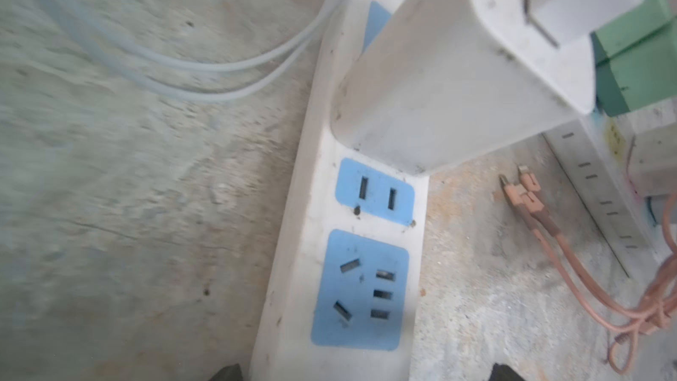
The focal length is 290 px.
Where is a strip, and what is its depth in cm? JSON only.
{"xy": [347, 254], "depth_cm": 9.5}
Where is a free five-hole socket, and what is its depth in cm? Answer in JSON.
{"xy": [360, 294], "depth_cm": 9.5}
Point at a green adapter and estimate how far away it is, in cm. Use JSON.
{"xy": [634, 64], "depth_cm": 19.3}
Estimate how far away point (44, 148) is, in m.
0.08
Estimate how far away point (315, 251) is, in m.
0.09
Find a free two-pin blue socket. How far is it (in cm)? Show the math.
Position in the image: (374, 198)
Endpoints: (369, 213), (383, 173)
Size in the image = sqrt((383 - 369)^2 + (213 - 173)^2) = 42 px
Actual size ≈ 1.5 cm
Distance = focal length * actual size / size in the image = 290 * 1.5 / 42 = 10.4 cm
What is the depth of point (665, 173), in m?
0.22
